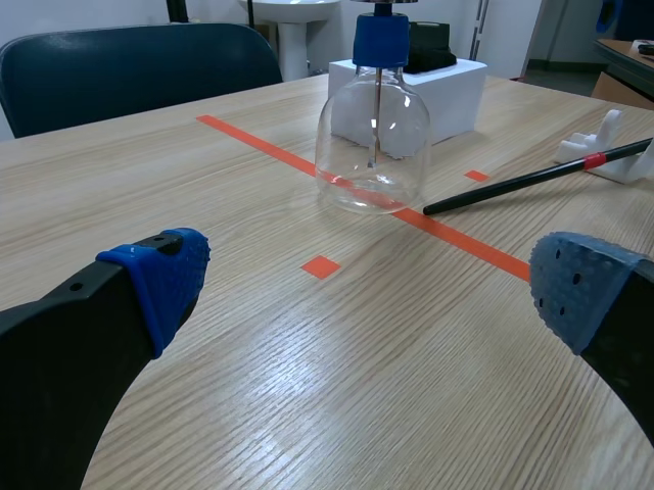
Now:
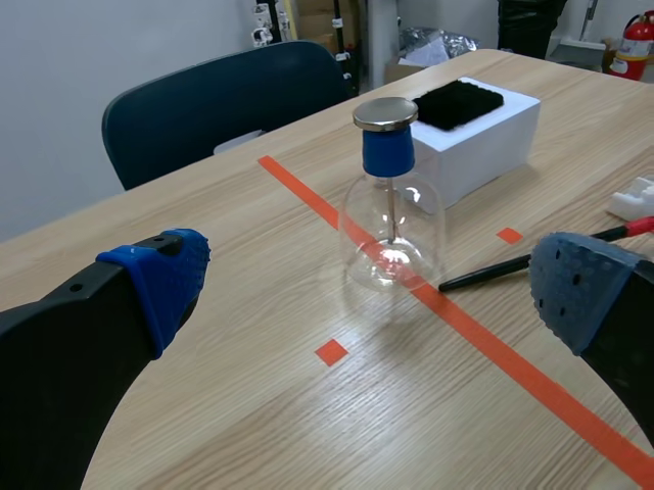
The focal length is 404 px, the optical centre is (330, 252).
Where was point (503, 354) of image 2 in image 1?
[505, 261]
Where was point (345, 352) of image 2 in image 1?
[338, 266]
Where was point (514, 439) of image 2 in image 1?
[544, 327]
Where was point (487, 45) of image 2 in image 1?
hidden
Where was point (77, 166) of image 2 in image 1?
out of view
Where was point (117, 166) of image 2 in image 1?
[11, 117]
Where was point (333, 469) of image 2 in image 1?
[353, 374]
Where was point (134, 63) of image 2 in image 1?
hidden
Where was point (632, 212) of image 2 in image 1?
[578, 157]
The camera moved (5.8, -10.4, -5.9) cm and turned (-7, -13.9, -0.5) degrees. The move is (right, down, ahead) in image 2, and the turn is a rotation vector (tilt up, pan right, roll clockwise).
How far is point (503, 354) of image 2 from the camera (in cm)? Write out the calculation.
In image 1: (505, 261)
Lens distortion: small
With the camera's turn undone = (505, 261) rotated by (7, 13.9, 0.5) degrees = (640, 211)
Disparity in y = 211 - 354 = -143 px
Pixels from centre = 211 - 252 = -41 px
Depth = (focal length × move down - pixels from centre × move ahead) / disparity = (404 × (-10.4) - (-41) × (-5.9)) / (-143) = (-4201.6 - 241.9) / (-143) = -4443.5 / (-143) = 31.1 cm
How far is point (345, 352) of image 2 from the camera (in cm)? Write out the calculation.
In image 1: (338, 266)
Lens distortion: small
With the camera's turn undone = (338, 266) rotated by (7, 13.9, 0.5) degrees = (439, 216)
Disparity in y = 216 - 352 = -136 px
Pixels from centre = 216 - 252 = -36 px
Depth = (focal length × move down - pixels from centre × move ahead) / disparity = (404 × (-10.4) - (-36) × (-5.9)) / (-136) = (-4201.6 - 212.4) / (-136) = -4414 / (-136) = 32.5 cm
